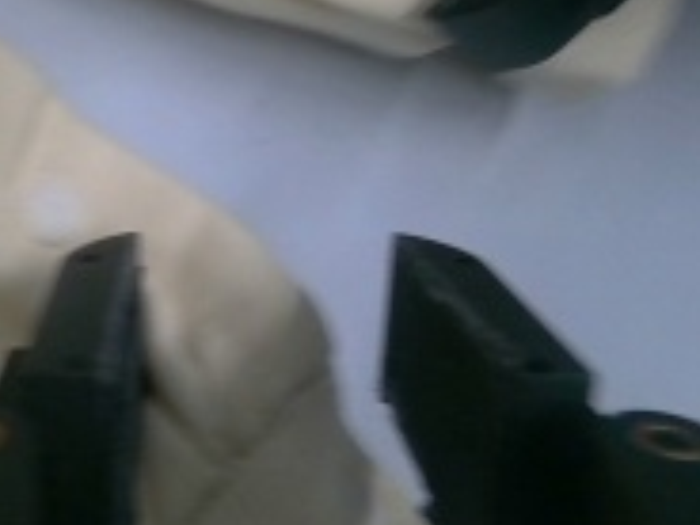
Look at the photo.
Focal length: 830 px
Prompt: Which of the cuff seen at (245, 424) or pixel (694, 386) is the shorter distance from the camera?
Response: The cuff seen at (245, 424)

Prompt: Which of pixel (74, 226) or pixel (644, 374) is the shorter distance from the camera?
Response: Pixel (74, 226)

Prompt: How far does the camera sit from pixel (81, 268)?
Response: 8 cm

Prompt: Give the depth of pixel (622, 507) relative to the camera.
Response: 7 cm

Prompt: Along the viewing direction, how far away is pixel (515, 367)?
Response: 8 cm

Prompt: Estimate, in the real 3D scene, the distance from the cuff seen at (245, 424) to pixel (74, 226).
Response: 3 cm

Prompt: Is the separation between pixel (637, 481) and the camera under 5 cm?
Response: No

